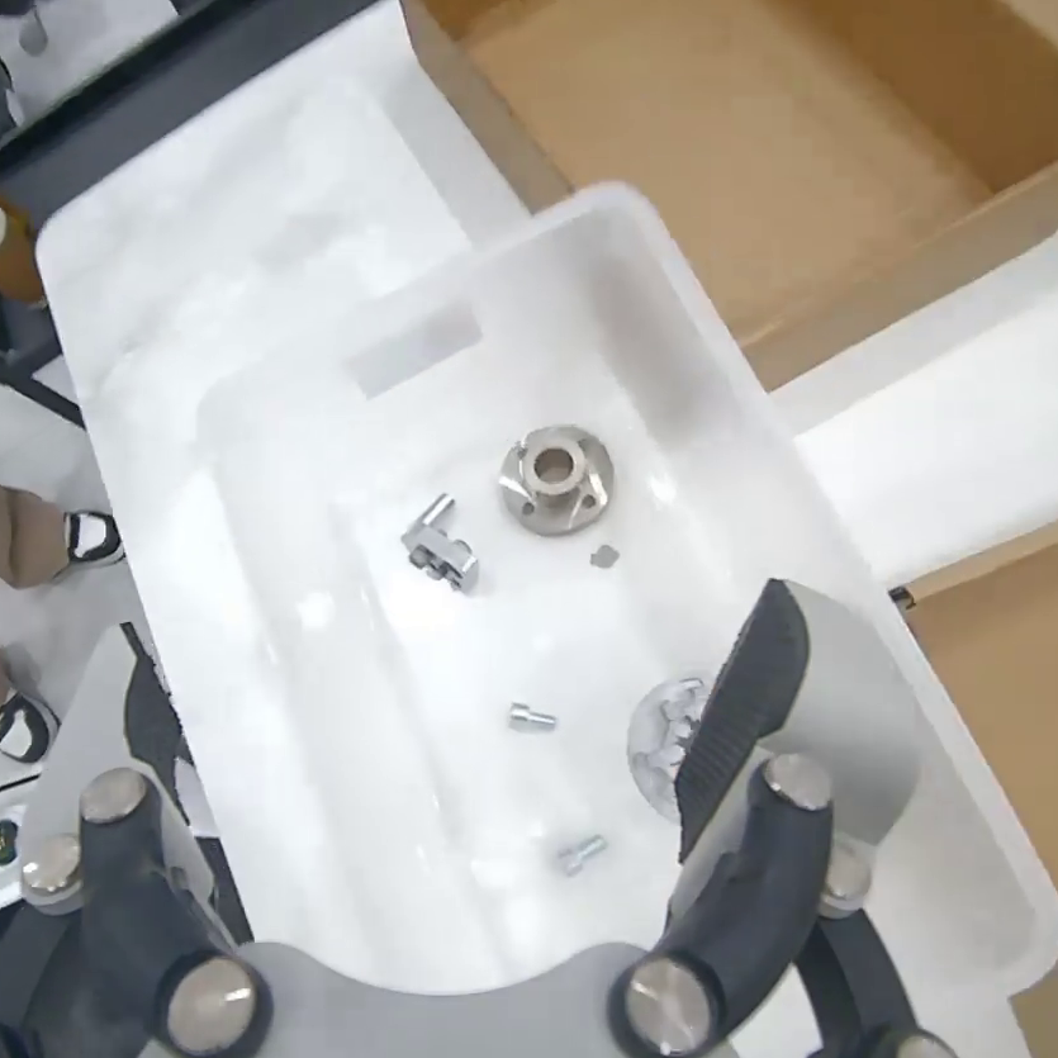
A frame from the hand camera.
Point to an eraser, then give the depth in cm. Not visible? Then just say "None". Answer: None
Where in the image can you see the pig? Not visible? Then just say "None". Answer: None
Locate a little bracket with one point. Not visible? Then just say "None". Answer: (444, 545)
